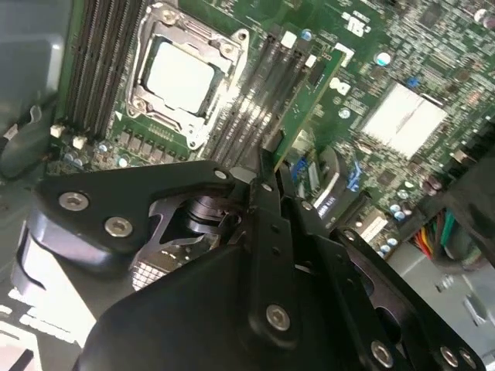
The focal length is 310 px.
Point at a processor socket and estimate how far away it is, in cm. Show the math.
Location: (188, 67)
Endpoints: (166, 125), (200, 23)
Apparent size = sqrt((200 - 166)**2 + (125 - 23)**2) = 108 px
Real size ~ 8.2 cm
Depth = focal length * real size / apparent size = 310 * 8.2 / 108 = 23.5 cm
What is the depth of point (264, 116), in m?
0.239
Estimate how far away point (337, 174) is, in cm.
18.5
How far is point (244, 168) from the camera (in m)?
0.144
